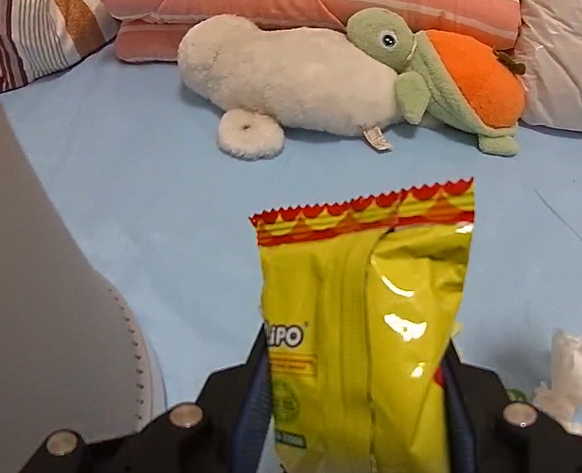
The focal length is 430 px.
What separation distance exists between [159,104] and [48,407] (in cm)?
46.3

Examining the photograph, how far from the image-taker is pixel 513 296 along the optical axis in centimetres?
35.2

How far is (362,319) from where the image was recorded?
0.088 m

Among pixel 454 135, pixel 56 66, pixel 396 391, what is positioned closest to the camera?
pixel 396 391

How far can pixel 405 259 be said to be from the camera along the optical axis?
8.8 centimetres

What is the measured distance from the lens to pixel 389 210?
95 mm

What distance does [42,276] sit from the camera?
6.38 inches

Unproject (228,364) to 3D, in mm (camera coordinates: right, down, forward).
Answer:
(-50, 97, 317)

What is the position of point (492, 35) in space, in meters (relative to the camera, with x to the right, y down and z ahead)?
(0.259, -0.268, 0.478)

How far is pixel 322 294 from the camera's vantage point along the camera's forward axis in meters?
0.095

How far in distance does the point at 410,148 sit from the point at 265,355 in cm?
42.5

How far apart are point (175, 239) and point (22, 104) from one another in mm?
432

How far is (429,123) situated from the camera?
503 millimetres

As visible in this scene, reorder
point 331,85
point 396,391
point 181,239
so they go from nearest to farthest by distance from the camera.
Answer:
1. point 396,391
2. point 181,239
3. point 331,85

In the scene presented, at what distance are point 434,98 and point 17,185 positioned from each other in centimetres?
44.2

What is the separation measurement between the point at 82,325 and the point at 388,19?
1.477 feet

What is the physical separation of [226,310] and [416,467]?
281 mm

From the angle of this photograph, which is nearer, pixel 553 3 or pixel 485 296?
pixel 485 296

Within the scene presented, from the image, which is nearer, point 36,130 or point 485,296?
point 485,296

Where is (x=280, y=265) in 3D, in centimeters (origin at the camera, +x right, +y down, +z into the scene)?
(-0.3, 0.7, 10.2)

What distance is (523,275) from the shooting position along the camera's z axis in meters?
0.366

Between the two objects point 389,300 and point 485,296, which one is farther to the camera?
point 485,296

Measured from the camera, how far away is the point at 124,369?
0.781 feet
